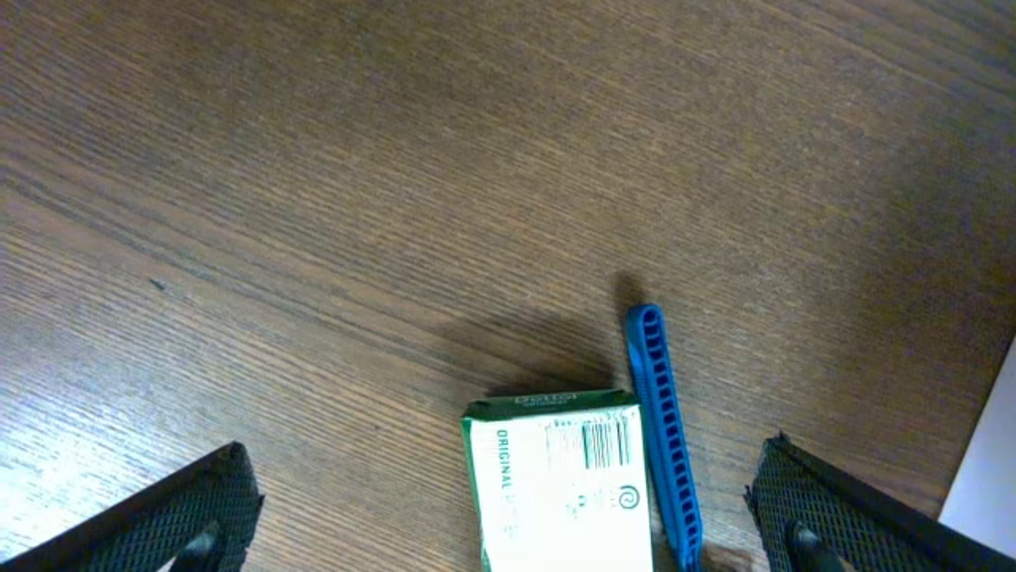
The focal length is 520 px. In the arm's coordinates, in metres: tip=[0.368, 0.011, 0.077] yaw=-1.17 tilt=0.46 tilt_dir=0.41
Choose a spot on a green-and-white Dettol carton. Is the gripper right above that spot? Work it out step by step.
Green-and-white Dettol carton: at (556, 459)
Where the gripper would land: (507, 382)
Offset right in the picture ≈ 0.015 m
Offset up in the picture ≈ -0.017 m
Picture right, in the arm's axes = (cos(yaw), sin(yaw)) = (cos(-1.17), sin(-1.17)) = (0.390, -0.921)
Picture up, in the arm's axes = (-sin(yaw), cos(yaw)) = (0.921, 0.390)
Move = offset right × picture right + offset up × picture up = 0.015 × (0.390, -0.921) + (-0.017) × (0.921, 0.390) = (-0.010, -0.020) m
Goal = tip + move = (0.368, 0.011) + (-0.010, -0.020) = (0.358, -0.009) m
Distance to move = √((-0.010)² + (-0.020)²) = 0.022 m
Lined up (within 0.02 m)? 0.022 ≥ 0.02, so no
